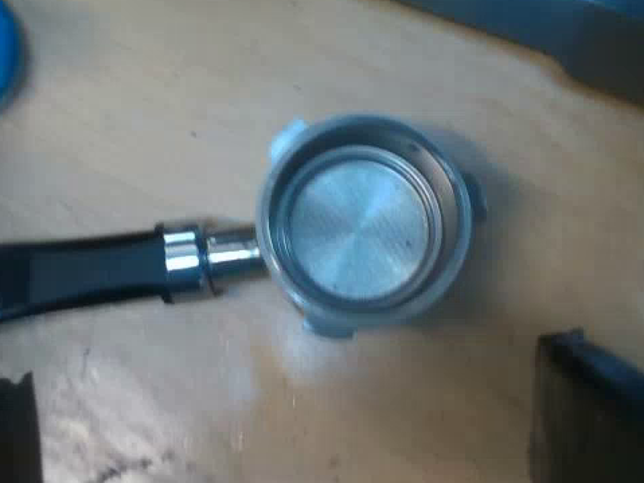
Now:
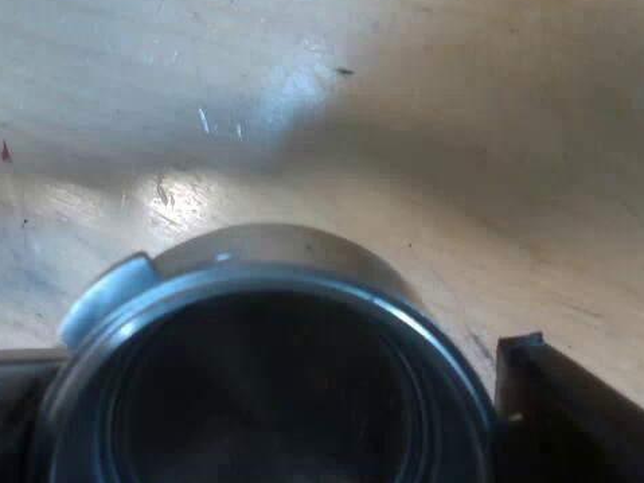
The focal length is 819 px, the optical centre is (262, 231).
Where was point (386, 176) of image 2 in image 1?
[423, 342]
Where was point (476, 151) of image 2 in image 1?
[503, 328]
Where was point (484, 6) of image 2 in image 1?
[514, 209]
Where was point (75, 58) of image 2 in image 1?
[163, 209]
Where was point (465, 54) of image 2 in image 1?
[497, 245]
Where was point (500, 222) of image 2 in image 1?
[523, 396]
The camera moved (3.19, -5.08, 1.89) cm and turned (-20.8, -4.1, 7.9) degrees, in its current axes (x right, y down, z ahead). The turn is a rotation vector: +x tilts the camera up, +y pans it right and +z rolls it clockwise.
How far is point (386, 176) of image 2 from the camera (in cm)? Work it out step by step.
Match in image 1: (423, 342)
Lens distortion: small
Corrected for the turn = (423, 342) rotated by (20.8, 4.1, -7.9) degrees = (483, 12)
Parallax in y = 12 - 176 = -164 px
Pixels from centre = 12 - 231 = -219 px
Depth = (focal length * move down - pixels from centre * move ahead) / parallax = (819 * (-5.08) - (-219) * 1.89) / (-164) = (-4160.52 - (-413.91)) / (-164) = -3746.61 / (-164) = 22.8 cm
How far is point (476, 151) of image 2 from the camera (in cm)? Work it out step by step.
Match in image 1: (503, 328)
Lens distortion: small
Corrected for the turn = (503, 328) rotated by (20.8, 4.1, -7.9) degrees = (568, -15)
Parallax in y = -15 - 151 = -166 px
Pixels from centre = -15 - 231 = -246 px
Depth = (focal length * move down - pixels from centre * move ahead) / parallax = (819 * (-5.08) - (-246) * 1.89) / (-166) = (-4160.52 - (-464.94)) / (-166) = -3695.58 / (-166) = 22.3 cm
